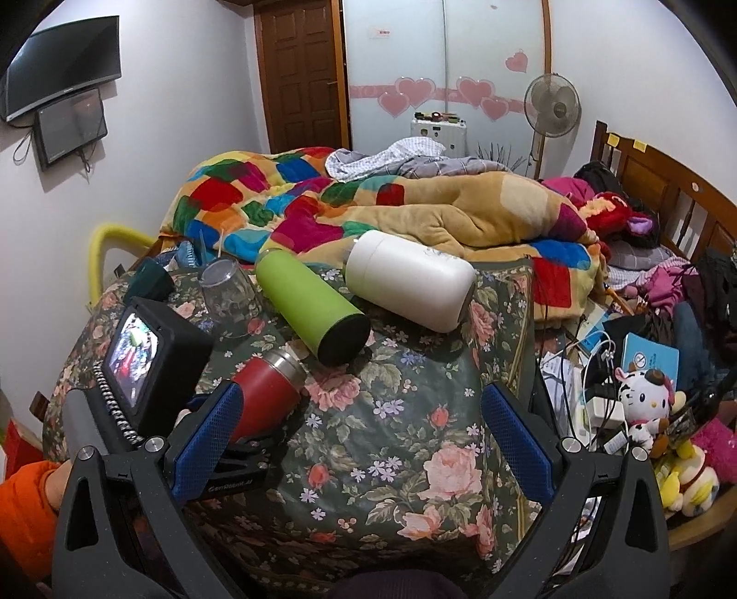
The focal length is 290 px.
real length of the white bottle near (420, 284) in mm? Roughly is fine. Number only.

139

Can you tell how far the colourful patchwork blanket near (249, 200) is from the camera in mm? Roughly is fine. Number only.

799

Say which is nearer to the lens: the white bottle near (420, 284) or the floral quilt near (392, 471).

floral quilt

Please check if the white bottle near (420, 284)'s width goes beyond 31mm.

Yes

